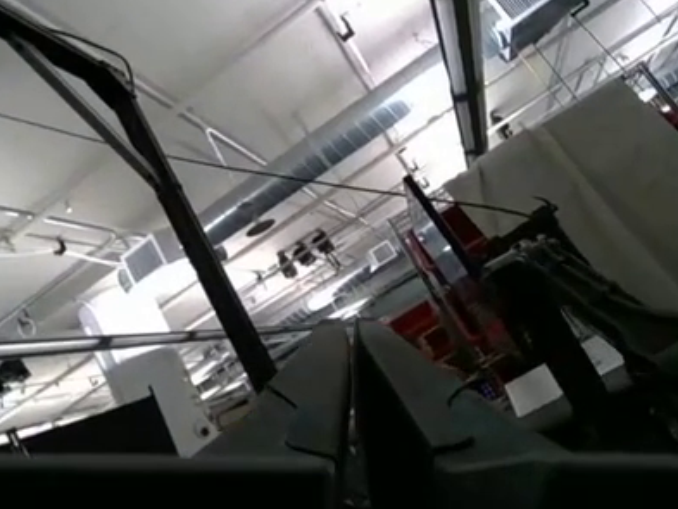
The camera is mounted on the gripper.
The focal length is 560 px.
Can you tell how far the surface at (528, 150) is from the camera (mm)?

2407 millimeters, roughly.

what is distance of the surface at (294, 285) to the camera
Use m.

That's 5.580 meters.

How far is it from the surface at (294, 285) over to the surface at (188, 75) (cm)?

Straight line: 287.3 centimeters.

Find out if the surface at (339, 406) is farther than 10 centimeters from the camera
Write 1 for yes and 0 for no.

0

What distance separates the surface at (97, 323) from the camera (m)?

The camera is 4.245 meters from the surface at (97, 323).

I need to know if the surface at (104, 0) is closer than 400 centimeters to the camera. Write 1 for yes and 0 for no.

1

